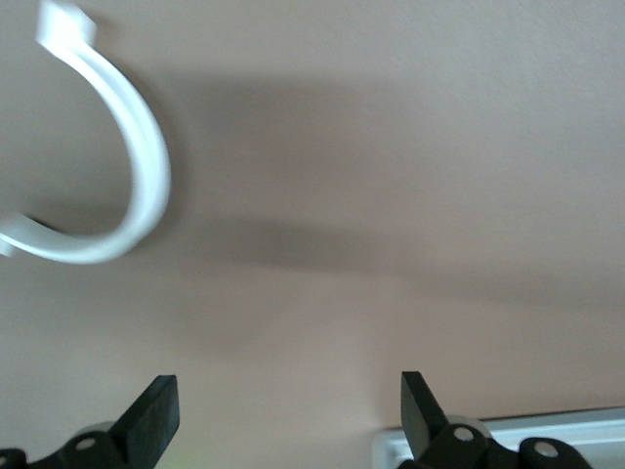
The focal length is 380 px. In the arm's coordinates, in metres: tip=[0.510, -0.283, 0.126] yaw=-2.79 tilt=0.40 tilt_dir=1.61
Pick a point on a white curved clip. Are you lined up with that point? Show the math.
White curved clip: pixel (65, 31)
Where the gripper would land: (323, 241)
Offset right in the image ≈ -0.151 m
Offset up in the image ≈ 0.143 m
Image right, in the arm's axes = (cos(yaw), sin(yaw)) = (cos(-2.79), sin(-2.79)) = (-0.939, -0.344)
Image up, in the arm's axes = (-sin(yaw), cos(yaw)) = (0.344, -0.939)
Move = offset right × image right + offset up × image up = -0.151 × (-0.939, -0.344) + 0.143 × (0.344, -0.939) = (0.191, -0.082) m
New position = tip + move = (0.510, -0.283) + (0.191, -0.082) = (0.701, -0.365) m
Distance to move = √(0.191² + (-0.082)²) = 0.208 m
Lined up (within 0.02 m)? 0.208 ≥ 0.02, so no
